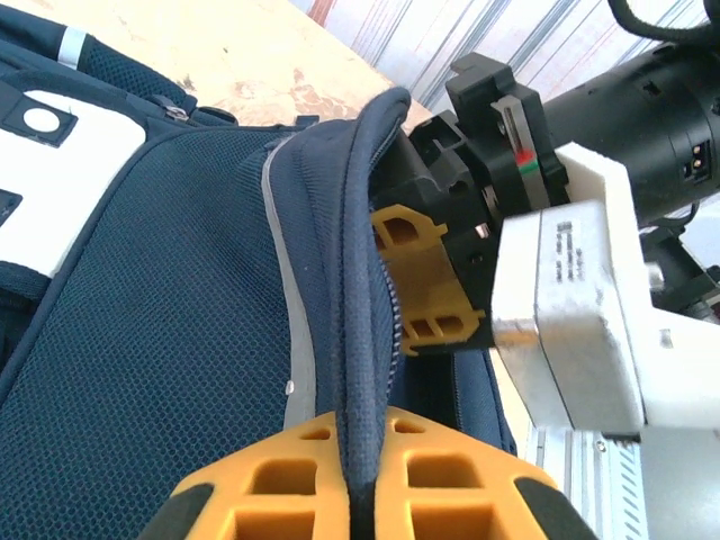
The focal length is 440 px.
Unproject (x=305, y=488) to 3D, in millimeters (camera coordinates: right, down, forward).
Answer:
(-8, 37, 72)

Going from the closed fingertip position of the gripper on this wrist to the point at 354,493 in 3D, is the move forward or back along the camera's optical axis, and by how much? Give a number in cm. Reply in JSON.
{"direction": "back", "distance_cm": 3.1}

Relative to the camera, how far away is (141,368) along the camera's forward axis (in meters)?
0.147

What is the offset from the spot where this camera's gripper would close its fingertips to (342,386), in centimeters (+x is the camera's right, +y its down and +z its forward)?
(-0.3, -1.5, -2.4)

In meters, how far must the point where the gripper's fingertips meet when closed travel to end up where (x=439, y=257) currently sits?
0.070

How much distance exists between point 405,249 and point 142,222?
117 millimetres

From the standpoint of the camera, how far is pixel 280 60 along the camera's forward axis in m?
0.528

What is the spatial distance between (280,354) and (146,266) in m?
0.072

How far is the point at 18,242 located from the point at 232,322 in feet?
0.336

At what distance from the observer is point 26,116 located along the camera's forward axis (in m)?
0.210

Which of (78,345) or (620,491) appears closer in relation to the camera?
(78,345)

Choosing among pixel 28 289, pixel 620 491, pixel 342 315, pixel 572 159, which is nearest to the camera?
pixel 342 315

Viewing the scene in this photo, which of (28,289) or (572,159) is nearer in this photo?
(572,159)

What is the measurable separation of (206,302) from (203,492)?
0.341 feet

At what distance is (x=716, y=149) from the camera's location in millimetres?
136

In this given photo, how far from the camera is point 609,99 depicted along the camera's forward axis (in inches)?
5.62

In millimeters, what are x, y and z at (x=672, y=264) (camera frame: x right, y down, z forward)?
(290, -2, 397)

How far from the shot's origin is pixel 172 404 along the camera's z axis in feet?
0.457

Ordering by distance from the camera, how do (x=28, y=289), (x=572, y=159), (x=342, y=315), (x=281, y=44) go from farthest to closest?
(x=281, y=44)
(x=28, y=289)
(x=572, y=159)
(x=342, y=315)

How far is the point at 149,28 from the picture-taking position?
43.7 cm

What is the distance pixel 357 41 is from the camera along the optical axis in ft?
2.268

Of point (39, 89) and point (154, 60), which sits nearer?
point (39, 89)

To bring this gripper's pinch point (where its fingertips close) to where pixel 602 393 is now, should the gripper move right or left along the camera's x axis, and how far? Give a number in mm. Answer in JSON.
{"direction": "right", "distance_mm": 50}

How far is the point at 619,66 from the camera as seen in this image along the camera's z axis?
152 mm

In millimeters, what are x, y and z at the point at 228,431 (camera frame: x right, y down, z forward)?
(-38, 50, 133)

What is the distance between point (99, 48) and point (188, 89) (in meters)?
0.137
